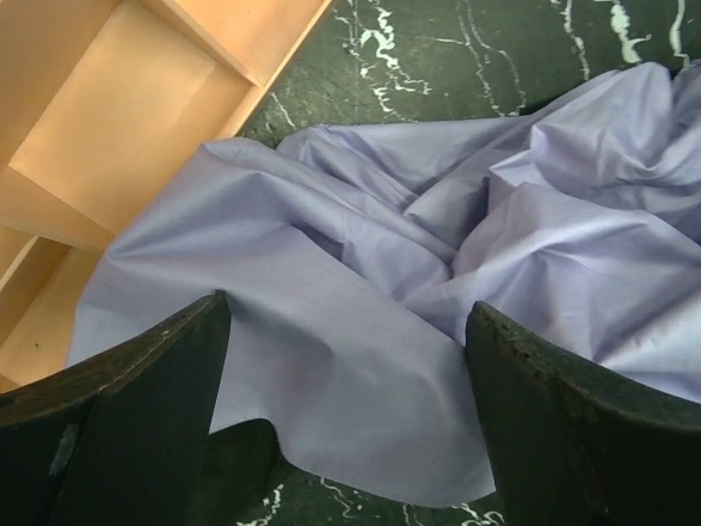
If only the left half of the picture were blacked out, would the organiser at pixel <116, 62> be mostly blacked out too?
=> Yes
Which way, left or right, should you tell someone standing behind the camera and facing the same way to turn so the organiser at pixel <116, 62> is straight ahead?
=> Left
